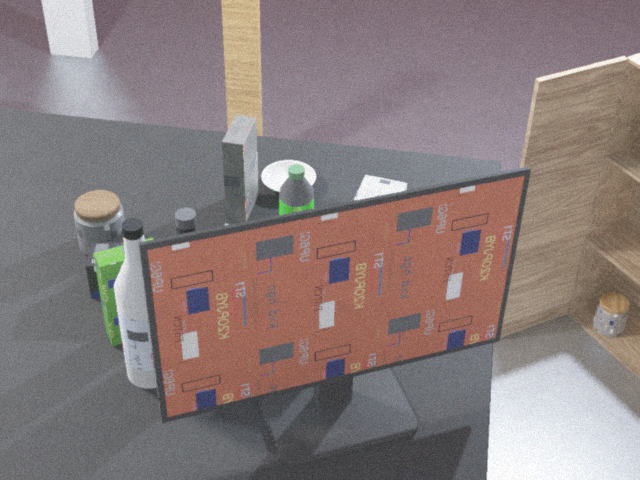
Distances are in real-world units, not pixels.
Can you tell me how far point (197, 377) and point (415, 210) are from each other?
1.254ft

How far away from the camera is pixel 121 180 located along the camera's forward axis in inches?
79.05

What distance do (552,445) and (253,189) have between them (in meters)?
1.197

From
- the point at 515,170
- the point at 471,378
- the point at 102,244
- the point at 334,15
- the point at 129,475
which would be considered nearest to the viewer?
the point at 515,170

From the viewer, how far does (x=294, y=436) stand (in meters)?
1.503

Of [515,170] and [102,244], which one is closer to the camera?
[515,170]

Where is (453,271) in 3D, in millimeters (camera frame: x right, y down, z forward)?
(191, 45, 1440)

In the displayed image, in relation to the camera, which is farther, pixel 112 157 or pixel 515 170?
pixel 112 157

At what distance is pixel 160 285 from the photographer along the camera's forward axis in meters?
1.276

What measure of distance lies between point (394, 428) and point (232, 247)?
42.9cm

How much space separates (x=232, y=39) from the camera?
313.7cm

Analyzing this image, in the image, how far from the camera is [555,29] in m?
4.403

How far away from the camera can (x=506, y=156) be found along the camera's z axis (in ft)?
11.963

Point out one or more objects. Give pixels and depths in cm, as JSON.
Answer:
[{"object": "box", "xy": [240, 168], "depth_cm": 183.1}, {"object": "monitor", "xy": [331, 308], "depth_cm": 140.5}]

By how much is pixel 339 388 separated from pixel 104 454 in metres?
0.363

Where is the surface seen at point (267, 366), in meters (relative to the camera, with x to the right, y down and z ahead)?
(-0.075, 0.181, 1.436)

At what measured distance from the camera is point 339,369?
4.892 feet

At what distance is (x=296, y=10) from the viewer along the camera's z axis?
450.2cm
